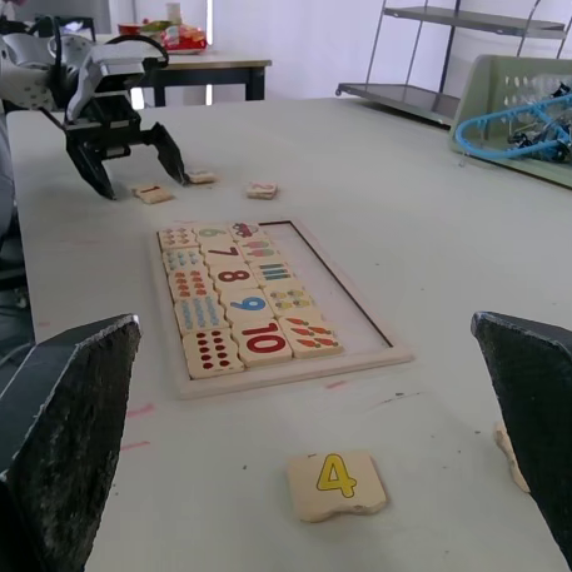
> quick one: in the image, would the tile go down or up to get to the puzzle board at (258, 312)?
up
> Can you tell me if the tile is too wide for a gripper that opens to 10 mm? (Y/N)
Y
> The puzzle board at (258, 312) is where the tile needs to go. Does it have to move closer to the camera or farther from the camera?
farther
